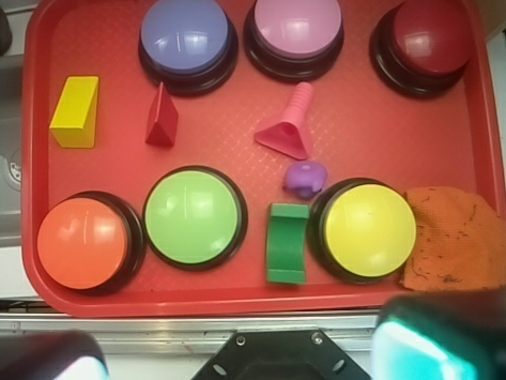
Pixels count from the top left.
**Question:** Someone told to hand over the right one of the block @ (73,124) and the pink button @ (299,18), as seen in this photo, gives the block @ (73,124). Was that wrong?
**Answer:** yes

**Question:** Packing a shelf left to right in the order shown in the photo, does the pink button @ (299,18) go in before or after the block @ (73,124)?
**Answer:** after

